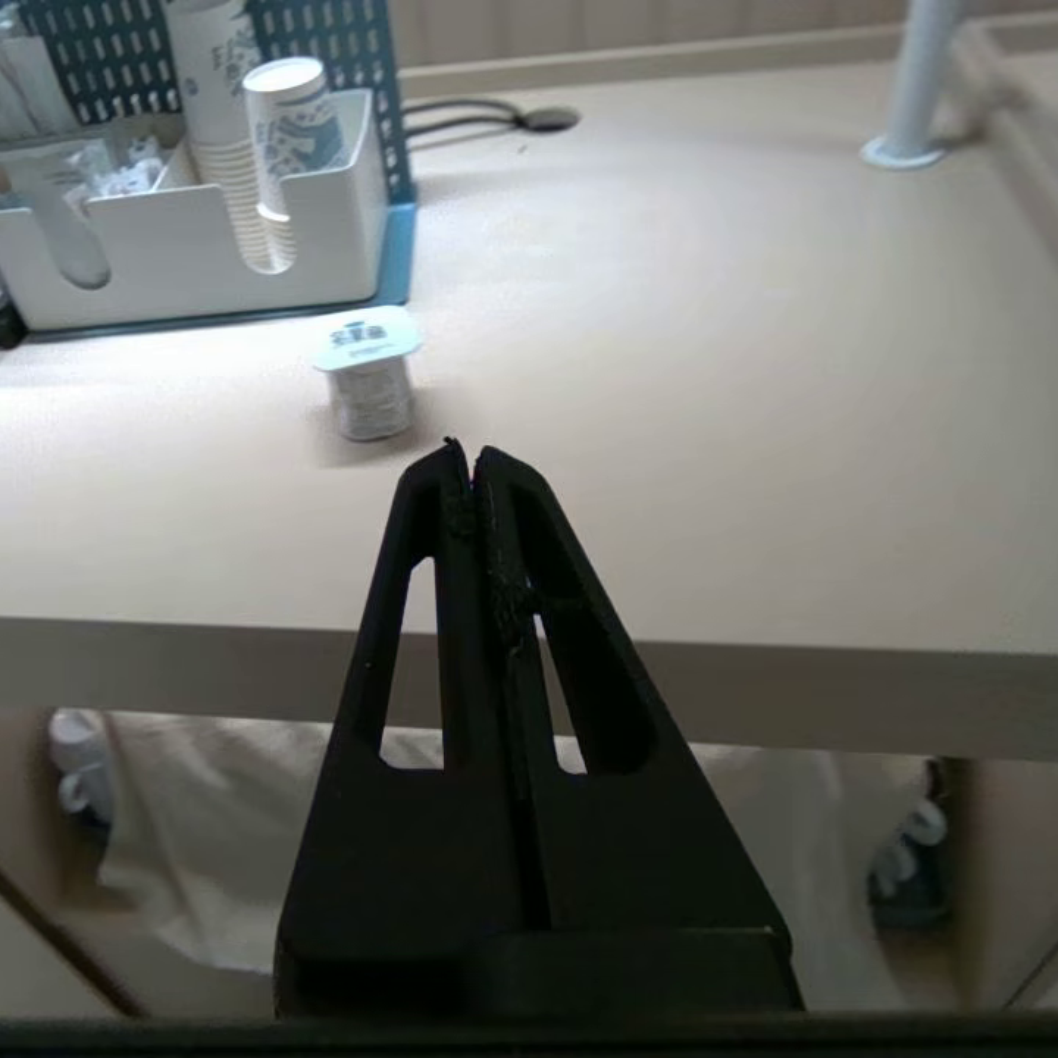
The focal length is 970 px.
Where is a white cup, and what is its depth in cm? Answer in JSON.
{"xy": [207, 90], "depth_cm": 66.7}
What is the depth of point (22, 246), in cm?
69.1
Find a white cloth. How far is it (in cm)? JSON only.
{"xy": [215, 776], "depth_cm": 87.1}
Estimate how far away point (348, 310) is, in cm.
70.2
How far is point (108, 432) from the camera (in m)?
0.641
